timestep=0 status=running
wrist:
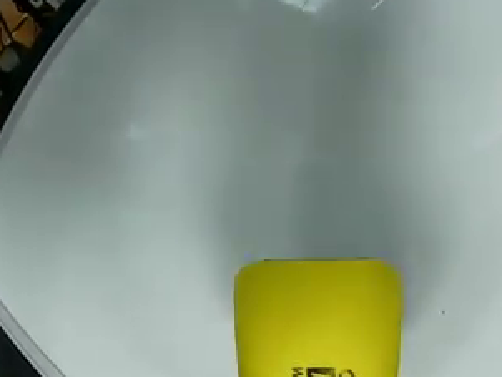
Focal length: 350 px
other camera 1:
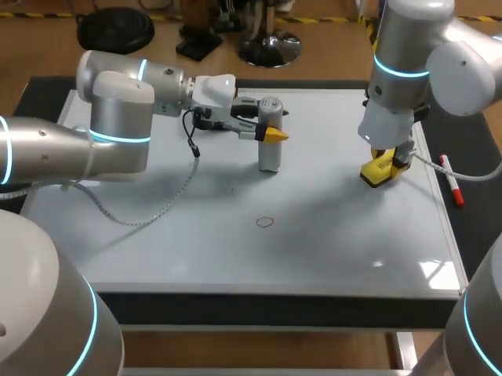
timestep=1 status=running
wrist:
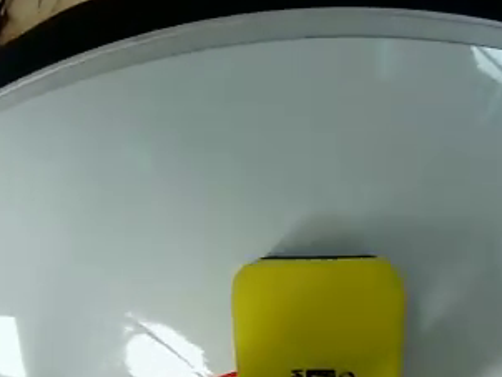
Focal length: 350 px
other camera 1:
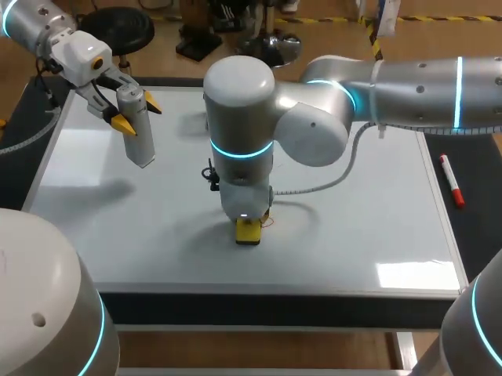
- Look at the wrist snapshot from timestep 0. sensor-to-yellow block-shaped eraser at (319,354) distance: 8.7 cm
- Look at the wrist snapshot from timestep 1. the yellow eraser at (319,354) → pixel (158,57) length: 13.6 cm
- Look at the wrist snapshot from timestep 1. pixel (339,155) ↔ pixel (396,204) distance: 2.7 cm
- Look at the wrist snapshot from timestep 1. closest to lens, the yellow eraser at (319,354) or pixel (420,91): The yellow eraser at (319,354)
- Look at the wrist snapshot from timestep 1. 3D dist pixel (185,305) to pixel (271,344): 4.8 cm
